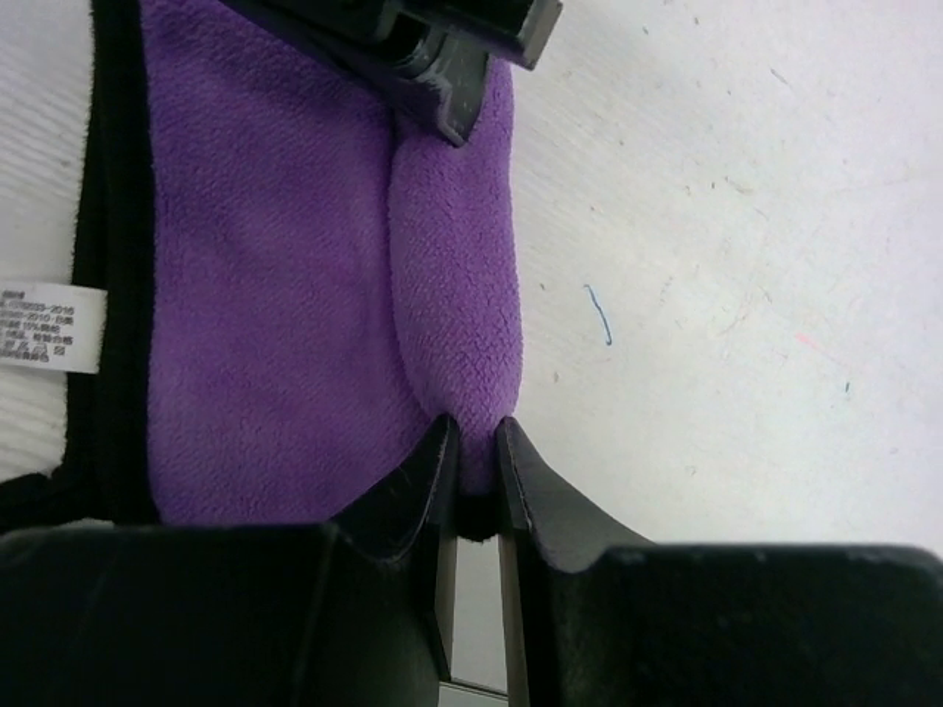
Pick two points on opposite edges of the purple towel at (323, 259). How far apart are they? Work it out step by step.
Real size ≈ 8.9 cm
Edges: (156, 262), (513, 256)
Size in the image = √((513 - 156)² + (262 - 256)²) = 357 px
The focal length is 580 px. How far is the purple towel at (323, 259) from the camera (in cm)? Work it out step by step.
Distance = focal length · real size / size in the image = 580 · 8.9 / 357 = 14.5 cm
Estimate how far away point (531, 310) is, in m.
0.204
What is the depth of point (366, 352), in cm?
14.9
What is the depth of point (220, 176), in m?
0.144
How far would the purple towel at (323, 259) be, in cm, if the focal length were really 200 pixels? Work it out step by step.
Distance = focal length · real size / size in the image = 200 · 8.9 / 357 = 5.0 cm
